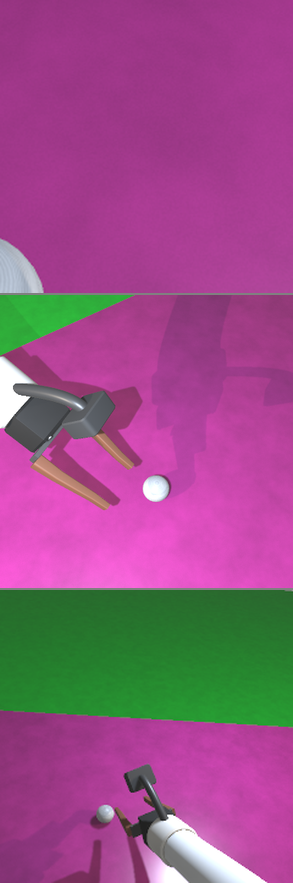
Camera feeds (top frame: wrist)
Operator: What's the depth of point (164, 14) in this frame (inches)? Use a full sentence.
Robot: The estimated depth of point (164, 14) from the camera is 10.7 in.
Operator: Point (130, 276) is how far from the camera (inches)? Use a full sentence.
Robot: The estimated depth of point (130, 276) from the camera is 8.1 in.
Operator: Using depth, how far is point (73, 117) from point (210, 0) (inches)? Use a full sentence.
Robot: The actual distance between point (73, 117) and point (210, 0) is close to 3.1 in.
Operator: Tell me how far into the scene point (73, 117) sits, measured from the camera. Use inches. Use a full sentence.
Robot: In camera coordinates, point (73, 117) has a depth of 9.4 in.
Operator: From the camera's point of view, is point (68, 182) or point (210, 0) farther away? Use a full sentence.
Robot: Of point (210, 0) and point (68, 182), the one farther from the camera is point (210, 0).
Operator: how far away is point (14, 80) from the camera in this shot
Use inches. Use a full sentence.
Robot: The estimated depth of point (14, 80) from the camera is 9.7 in.
